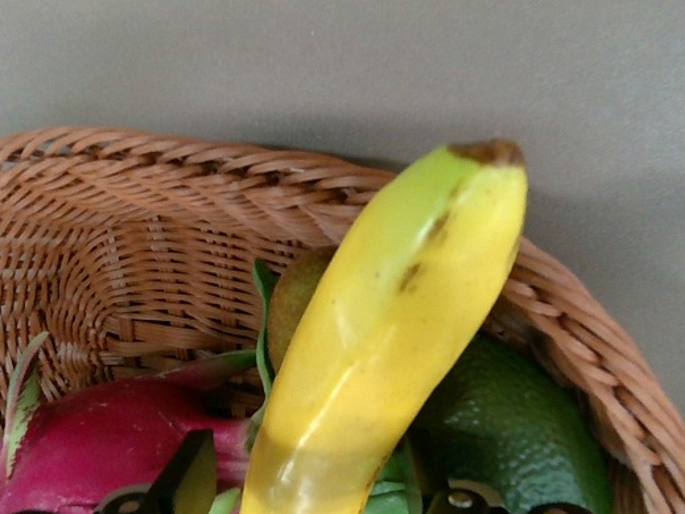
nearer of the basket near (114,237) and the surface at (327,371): the surface at (327,371)
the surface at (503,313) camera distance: 16.0 cm
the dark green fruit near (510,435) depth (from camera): 14.7 cm
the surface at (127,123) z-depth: 25.5 cm
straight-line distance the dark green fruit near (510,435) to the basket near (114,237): 21.0 cm
